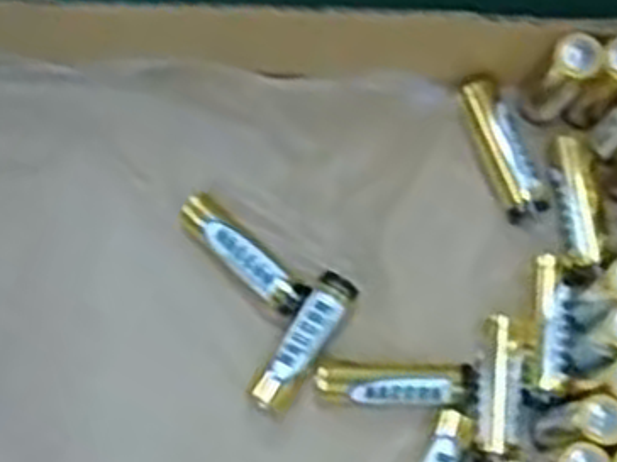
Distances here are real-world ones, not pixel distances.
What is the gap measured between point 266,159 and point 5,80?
9.3cm

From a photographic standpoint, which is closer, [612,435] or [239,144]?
[612,435]

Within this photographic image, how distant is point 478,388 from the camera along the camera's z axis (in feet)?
1.269

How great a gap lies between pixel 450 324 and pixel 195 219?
90 millimetres

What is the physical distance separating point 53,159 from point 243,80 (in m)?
0.070

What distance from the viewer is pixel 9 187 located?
1.304 feet

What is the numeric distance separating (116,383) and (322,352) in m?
0.068

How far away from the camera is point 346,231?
1.338ft

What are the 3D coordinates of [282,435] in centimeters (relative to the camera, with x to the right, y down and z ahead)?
(-0.8, 6.6, 38.9)

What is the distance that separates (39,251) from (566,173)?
6.89 inches

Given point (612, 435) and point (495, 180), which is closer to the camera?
point (612, 435)

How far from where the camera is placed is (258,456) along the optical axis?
38.9 centimetres

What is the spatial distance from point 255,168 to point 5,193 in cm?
8.5

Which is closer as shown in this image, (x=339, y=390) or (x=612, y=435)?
(x=612, y=435)

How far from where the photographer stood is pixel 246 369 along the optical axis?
394mm

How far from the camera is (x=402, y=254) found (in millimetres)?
407

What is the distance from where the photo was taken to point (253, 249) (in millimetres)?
391

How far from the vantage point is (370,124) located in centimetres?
41.9

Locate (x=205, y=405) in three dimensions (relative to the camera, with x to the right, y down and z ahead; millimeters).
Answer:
(-33, 57, 391)

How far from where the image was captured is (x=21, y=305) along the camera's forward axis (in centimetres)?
39.0

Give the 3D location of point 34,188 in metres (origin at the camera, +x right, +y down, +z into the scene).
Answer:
(-0.092, -0.014, 0.398)
